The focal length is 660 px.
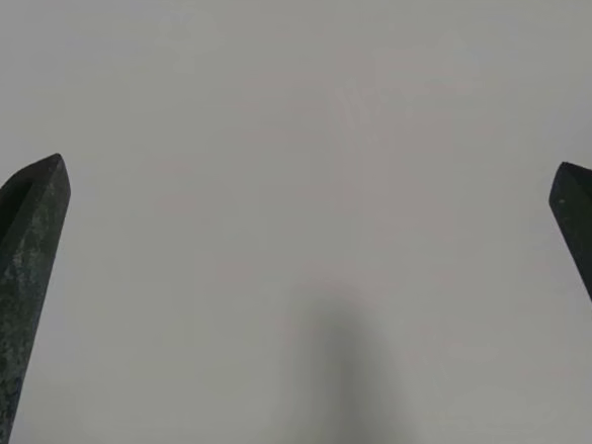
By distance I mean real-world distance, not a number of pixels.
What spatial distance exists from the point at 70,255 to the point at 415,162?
0.399 feet

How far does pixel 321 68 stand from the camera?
0.265 metres

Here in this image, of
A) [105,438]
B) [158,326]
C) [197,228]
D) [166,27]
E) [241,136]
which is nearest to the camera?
[105,438]

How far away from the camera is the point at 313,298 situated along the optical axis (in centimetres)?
19.7

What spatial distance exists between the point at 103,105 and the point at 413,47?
12.9cm

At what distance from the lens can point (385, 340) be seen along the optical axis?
188 millimetres

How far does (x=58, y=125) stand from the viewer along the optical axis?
244 millimetres

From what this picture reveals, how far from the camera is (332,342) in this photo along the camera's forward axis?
188 millimetres

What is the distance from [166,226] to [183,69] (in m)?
0.082

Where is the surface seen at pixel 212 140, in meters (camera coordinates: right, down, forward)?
(-0.031, -0.030, 0.239)

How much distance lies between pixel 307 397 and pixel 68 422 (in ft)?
0.211

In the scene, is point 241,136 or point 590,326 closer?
point 590,326

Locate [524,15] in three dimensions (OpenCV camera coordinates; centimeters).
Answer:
(10.0, -9.0, 28.7)

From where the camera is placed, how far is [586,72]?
0.262m

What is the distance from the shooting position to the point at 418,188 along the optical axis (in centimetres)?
22.4

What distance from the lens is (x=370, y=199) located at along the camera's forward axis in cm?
22.1

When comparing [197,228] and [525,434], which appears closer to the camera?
[525,434]

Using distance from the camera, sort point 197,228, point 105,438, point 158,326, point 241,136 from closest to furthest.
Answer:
point 105,438 < point 158,326 < point 197,228 < point 241,136

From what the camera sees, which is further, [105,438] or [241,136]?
[241,136]

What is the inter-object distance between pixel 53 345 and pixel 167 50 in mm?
141

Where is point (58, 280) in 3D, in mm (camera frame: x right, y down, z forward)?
(-75, 18, 201)

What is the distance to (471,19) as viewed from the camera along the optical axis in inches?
11.24

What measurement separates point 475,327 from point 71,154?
0.496 feet
